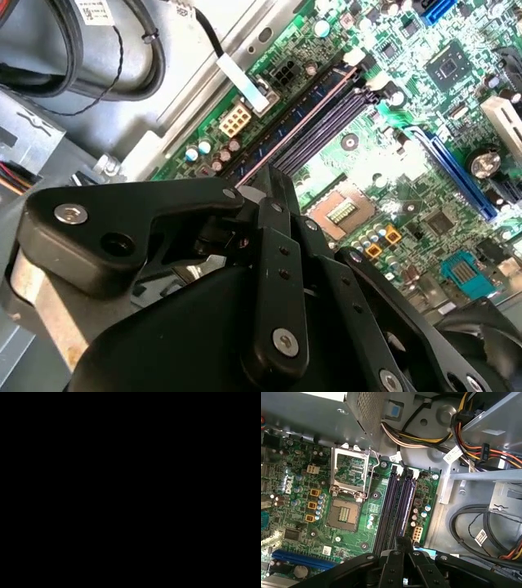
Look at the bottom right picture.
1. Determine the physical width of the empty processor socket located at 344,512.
41 mm
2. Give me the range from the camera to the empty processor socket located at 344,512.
225 mm
